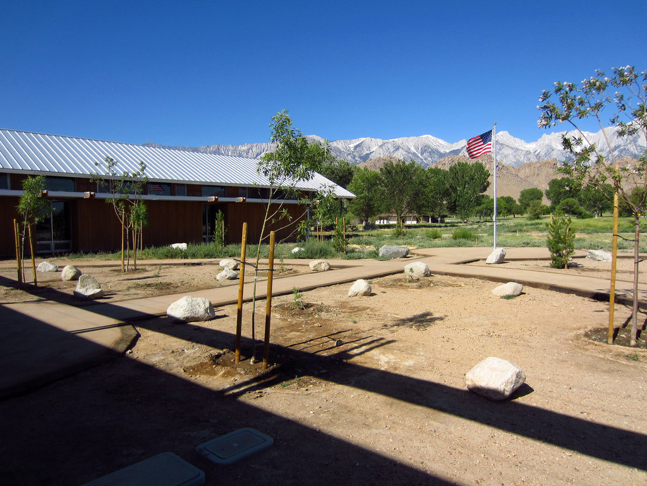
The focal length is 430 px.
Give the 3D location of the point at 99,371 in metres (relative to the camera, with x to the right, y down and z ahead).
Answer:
(-2.61, 1.50, 5.04)

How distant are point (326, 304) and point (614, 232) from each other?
5100mm

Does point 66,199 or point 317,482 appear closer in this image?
point 317,482

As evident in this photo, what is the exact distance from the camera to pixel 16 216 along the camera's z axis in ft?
57.9

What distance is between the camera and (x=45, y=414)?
154 inches

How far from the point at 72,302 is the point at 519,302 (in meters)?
9.09

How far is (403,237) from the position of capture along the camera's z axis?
95.3ft

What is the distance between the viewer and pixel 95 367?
5.16 m

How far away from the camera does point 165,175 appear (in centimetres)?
2259

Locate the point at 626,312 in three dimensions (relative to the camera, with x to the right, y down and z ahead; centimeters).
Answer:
(558, 128, 797)

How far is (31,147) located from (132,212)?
10.5 m

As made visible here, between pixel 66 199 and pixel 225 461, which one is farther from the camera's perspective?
pixel 66 199

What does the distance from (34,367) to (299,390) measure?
3042 mm

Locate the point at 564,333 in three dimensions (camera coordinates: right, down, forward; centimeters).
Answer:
(376, 140, 675)

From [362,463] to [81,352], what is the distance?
4051 mm

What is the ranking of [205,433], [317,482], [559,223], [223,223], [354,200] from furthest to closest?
1. [354,200]
2. [223,223]
3. [559,223]
4. [205,433]
5. [317,482]

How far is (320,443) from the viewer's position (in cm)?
347

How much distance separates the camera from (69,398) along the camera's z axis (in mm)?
4281

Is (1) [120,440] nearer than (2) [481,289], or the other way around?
(1) [120,440]

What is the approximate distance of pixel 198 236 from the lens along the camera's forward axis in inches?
944

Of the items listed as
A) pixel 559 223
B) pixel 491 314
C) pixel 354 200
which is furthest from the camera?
pixel 354 200

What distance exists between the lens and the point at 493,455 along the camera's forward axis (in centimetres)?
331

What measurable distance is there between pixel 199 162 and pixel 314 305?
20.9 metres
